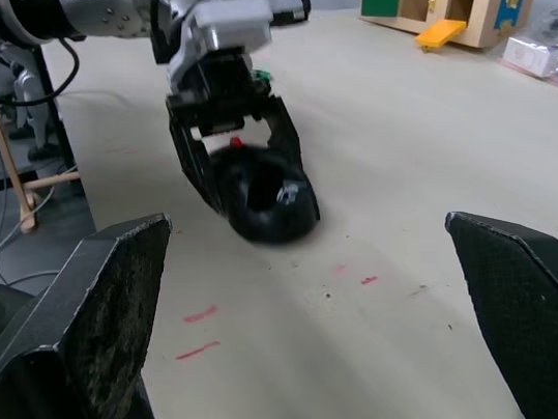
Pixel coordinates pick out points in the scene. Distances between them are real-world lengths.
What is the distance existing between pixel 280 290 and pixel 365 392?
0.070 m

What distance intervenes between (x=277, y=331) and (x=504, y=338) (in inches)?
5.36

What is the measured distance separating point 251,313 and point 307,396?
52 mm

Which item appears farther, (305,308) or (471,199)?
(471,199)

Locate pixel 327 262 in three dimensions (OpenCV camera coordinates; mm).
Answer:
(29, 32, 247)

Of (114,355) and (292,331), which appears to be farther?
(292,331)

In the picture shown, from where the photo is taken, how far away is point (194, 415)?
0.169 meters

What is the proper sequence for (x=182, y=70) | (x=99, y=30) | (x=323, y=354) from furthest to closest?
(x=99, y=30), (x=182, y=70), (x=323, y=354)

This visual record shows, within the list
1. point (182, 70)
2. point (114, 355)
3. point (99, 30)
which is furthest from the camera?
point (99, 30)

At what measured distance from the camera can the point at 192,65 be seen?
26.3cm

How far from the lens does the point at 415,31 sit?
0.737 metres

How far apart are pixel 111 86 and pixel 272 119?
0.891 ft

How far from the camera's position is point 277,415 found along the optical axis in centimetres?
17.0

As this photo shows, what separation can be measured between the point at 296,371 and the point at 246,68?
0.653 feet

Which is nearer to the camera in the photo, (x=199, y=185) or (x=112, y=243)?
(x=112, y=243)

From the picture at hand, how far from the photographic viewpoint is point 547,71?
0.558m

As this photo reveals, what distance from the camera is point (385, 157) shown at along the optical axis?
1.177 ft

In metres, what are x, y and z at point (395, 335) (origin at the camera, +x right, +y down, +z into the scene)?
(0.058, 0.063, 0.205)

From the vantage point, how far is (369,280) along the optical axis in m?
0.237

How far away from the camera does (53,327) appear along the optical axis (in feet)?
0.184

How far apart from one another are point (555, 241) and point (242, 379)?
0.476ft

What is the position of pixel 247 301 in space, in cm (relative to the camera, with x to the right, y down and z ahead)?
(-1.7, 4.9, 22.0)

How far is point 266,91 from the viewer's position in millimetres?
301
